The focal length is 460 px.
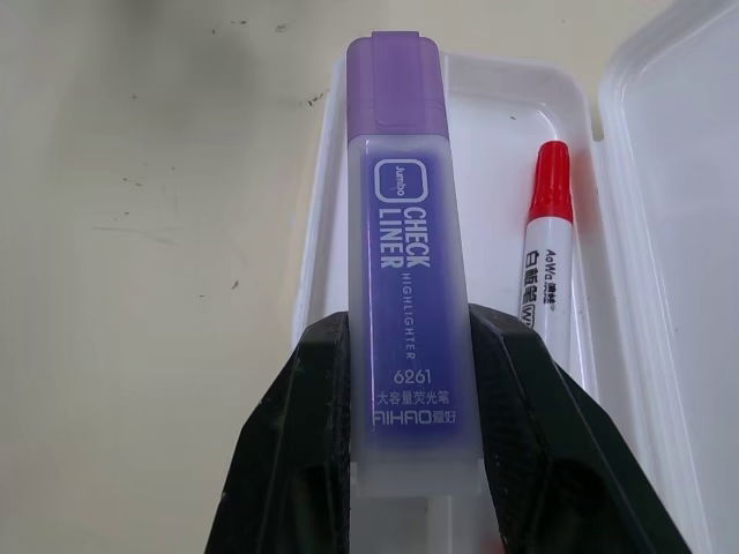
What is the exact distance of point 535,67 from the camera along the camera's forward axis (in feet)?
0.561

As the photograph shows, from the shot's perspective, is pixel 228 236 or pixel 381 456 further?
pixel 228 236

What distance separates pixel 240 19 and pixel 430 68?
4.03 inches

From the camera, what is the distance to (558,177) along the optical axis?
150 mm

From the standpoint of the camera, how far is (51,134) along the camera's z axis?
6.13 inches

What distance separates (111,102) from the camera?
0.525 ft

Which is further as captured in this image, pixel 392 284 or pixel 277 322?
pixel 277 322

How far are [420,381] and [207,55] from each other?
0.496 feet

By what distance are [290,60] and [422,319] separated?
131 mm

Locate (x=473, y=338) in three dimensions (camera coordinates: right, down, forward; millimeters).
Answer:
(22, 12, 89)

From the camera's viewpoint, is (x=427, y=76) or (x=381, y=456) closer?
(x=381, y=456)

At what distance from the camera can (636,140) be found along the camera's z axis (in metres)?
0.138

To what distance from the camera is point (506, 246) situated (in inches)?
5.90

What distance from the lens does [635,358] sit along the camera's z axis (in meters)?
0.121

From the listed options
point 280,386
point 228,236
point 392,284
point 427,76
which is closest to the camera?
point 280,386

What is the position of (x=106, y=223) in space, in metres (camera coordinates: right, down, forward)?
(-0.081, -0.017, 0.143)

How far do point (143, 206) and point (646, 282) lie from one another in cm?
15.2

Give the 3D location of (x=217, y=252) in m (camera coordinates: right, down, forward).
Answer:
(-0.045, -0.008, 0.141)

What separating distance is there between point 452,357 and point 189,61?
0.493ft

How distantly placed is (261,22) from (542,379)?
0.175 metres

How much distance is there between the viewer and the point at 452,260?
9.5 cm

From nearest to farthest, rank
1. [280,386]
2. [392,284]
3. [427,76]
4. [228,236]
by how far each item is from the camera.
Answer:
[280,386] → [392,284] → [427,76] → [228,236]

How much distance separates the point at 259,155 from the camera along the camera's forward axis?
0.156 m
